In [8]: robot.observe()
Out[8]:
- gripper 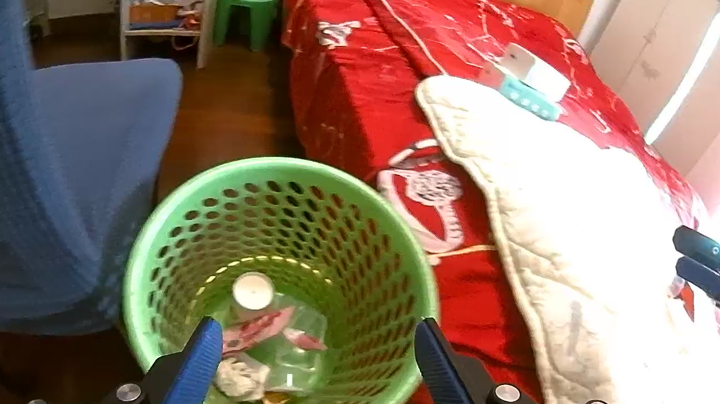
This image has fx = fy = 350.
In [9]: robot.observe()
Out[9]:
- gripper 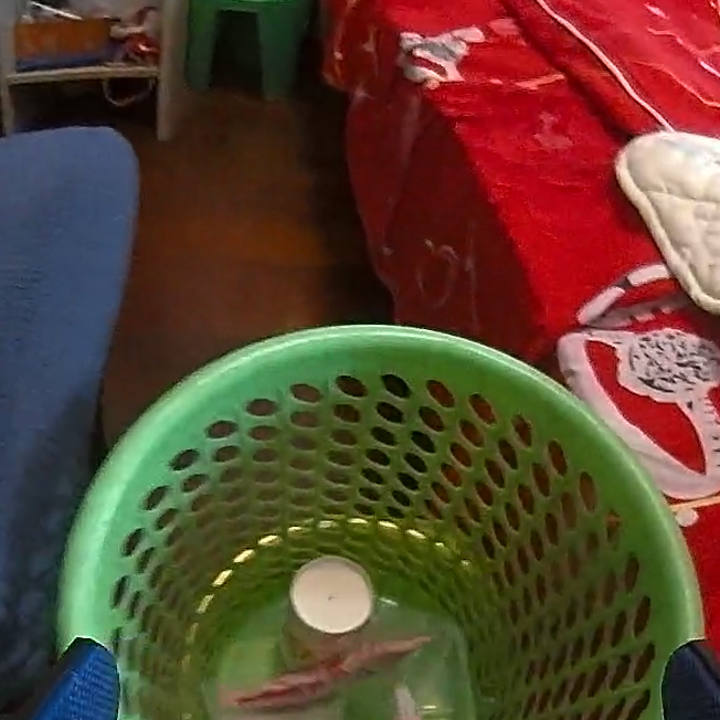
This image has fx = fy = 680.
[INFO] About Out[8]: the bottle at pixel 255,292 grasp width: 5.4cm
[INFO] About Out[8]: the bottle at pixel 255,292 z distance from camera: 43.2cm
